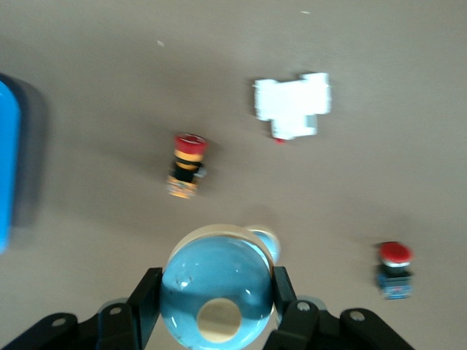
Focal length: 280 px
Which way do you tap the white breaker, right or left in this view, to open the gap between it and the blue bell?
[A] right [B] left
A
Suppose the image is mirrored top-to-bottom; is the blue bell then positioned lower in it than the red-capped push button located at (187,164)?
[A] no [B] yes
A
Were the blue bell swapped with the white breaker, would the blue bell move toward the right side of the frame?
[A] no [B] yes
B
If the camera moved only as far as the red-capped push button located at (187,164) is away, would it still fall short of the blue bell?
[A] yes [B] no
B
